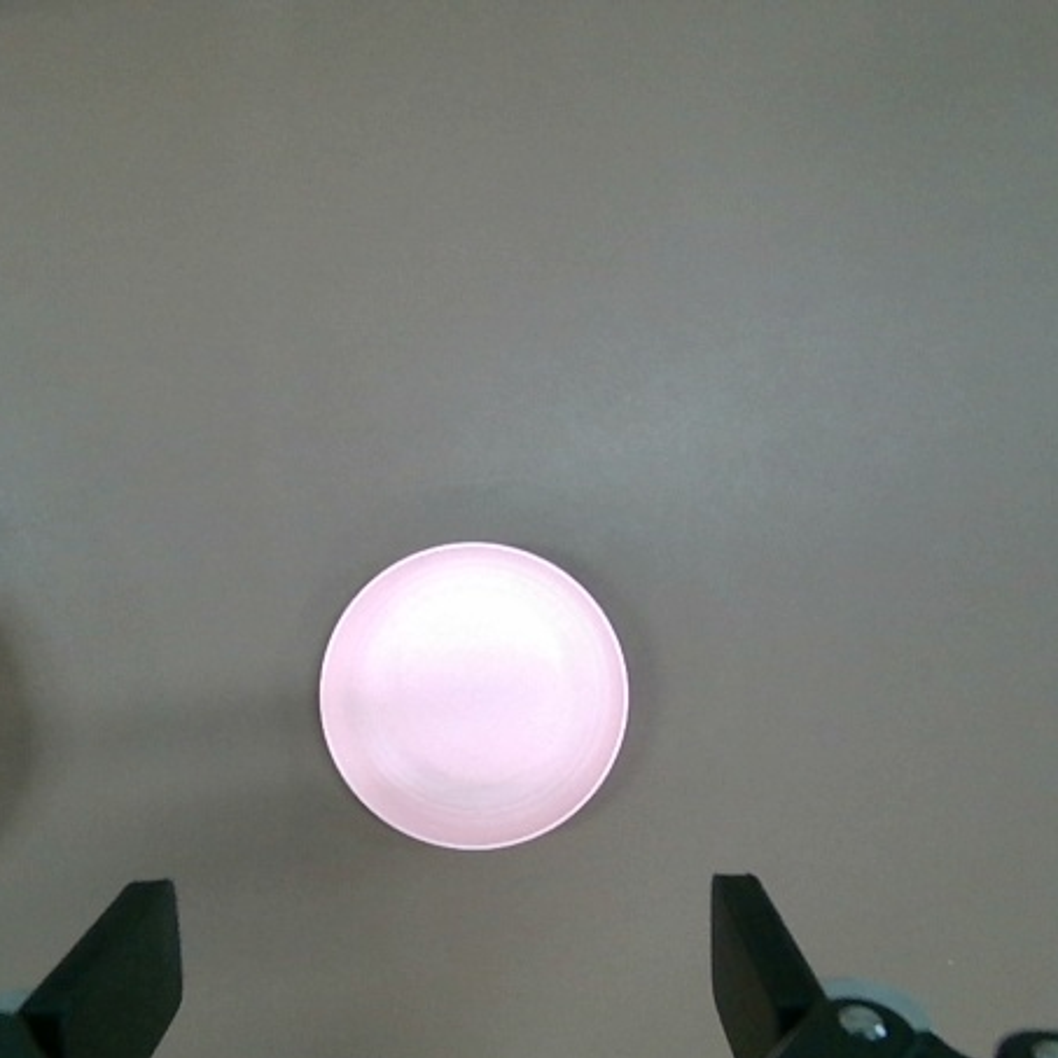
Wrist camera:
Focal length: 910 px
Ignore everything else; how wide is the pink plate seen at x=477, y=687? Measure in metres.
Roughly 0.196 m
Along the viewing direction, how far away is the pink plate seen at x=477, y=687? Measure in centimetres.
Roughly 59.6 cm
